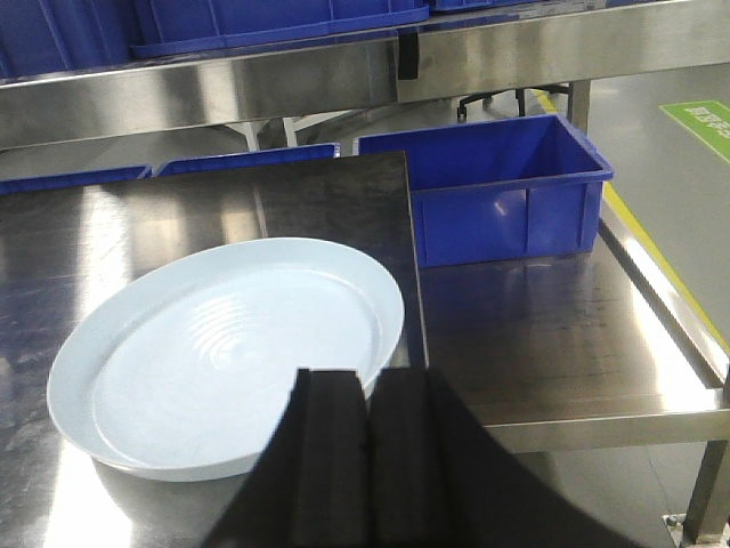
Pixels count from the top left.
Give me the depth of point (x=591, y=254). 111.6 cm from the camera.
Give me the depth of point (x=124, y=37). 66.3 cm from the camera.
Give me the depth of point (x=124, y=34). 66.4 cm from the camera.
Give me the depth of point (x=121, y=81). 52.8 cm from the camera.
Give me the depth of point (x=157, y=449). 26.5 cm from the camera.
